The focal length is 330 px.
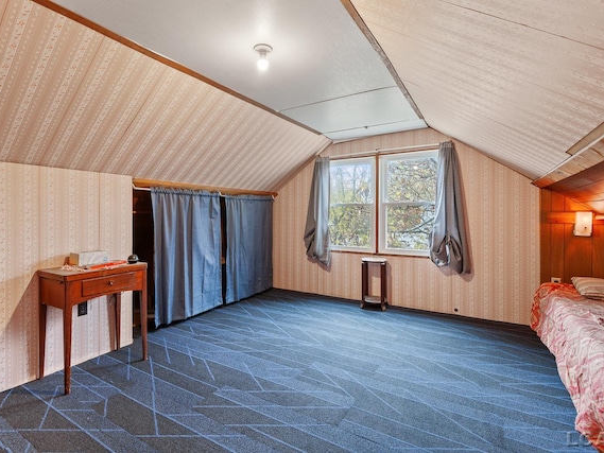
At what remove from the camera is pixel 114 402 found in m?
2.20

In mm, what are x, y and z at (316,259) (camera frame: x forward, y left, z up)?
(5144, -222, -510)

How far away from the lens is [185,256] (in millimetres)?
3860

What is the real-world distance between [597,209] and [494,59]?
2826 millimetres

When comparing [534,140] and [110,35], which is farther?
[534,140]

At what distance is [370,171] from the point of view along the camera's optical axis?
481 cm

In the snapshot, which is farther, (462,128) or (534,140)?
(462,128)

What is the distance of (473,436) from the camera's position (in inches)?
76.9

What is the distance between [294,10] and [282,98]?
129cm

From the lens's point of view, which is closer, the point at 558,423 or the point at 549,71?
the point at 549,71

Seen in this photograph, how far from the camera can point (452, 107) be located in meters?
2.66

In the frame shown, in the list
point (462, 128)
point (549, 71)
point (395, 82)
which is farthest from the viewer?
point (462, 128)

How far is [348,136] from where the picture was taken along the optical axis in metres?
4.59

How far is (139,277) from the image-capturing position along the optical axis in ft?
9.33

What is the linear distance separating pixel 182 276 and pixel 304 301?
182cm

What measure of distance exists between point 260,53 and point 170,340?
2773 millimetres

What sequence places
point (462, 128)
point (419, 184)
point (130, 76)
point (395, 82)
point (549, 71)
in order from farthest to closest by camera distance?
point (419, 184)
point (462, 128)
point (395, 82)
point (130, 76)
point (549, 71)

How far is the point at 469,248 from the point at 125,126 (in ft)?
12.9

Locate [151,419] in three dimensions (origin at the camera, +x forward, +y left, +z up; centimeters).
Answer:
(204, 94, -121)

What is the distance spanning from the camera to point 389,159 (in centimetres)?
465

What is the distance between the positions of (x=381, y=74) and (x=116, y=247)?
2768mm

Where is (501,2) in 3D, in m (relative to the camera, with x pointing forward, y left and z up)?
(1.11, -0.65, 0.73)

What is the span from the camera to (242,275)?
15.9ft
